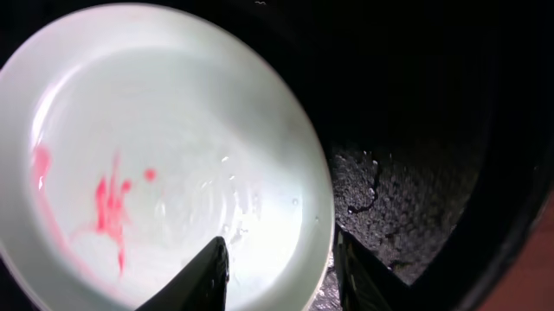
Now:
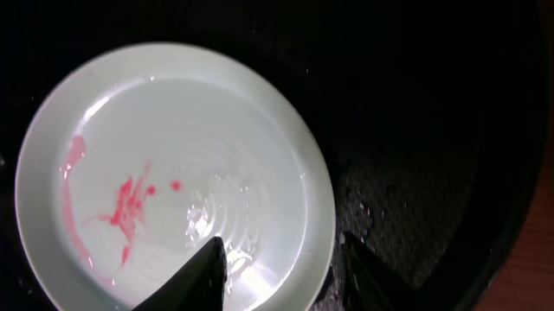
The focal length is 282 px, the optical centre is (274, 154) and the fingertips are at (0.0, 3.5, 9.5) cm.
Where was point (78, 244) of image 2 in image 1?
[73, 260]
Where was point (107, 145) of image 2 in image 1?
[71, 147]
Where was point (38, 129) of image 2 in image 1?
out of view
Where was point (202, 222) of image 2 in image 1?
[187, 209]
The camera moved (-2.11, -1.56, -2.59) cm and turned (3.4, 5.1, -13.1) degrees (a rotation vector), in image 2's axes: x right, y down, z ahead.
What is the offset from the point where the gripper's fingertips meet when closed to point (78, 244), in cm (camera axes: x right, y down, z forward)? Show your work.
In image 1: (73, 260)
Lens distortion: small
Corrected for the turn = (73, 260) rotated by (-3.4, -5.1, 13.1) degrees = (4, 232)
Parallax in x = 4 - 78 = -74 px
Pixels from centre = 4 - 274 = -270 px
Depth = (focal length × move right - pixels from centre × move ahead) / parallax = (282 × (-2.11) - (-270) × (-2.59)) / (-74) = (-595.02 - 699.3) / (-74) = -1294.32 / (-74) = 17.5 cm
Right of the camera ≈ -12.4 cm
Down from the camera ≈ 5.7 cm
From the fingertips = (right, down, depth) - fingertips = (-12.4, 5.7, 17.5) - (0.0, 3.5, 9.5) = (-12.4, 2.2, 8.0) cm
If I closed now, would that point be between the fingertips? no
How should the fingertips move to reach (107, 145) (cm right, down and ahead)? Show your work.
In image 1: (71, 147)
Lens distortion: small
Corrected for the turn = (71, 147) rotated by (-3.4, -5.1, 13.1) degrees = (37, 112)
Parallax in x = 37 - 107 = -70 px
Pixels from centre = 37 - 274 = -237 px
Depth = (focal length × move right - pixels from centre × move ahead) / parallax = (282 × (-2.11) - (-237) × (-2.59)) / (-70) = (-595.02 - 613.83) / (-70) = -1208.85 / (-70) = 17.3 cm
Right of the camera = (x - centre x) × depth / focal length = (107 - 274) × 17.3 / 282 = -10.2 cm
Down from the camera = (y - centre y) × depth / focal length = (145 - 154) × 17.3 / 282 = -0.6 cm
From the fingertips = (right, down, depth) - fingertips = (-10.2, -0.6, 17.3) - (0.0, 3.5, 9.5) = (-10.2, -4.1, 7.8) cm
If I closed now, would that point be between the fingertips? no
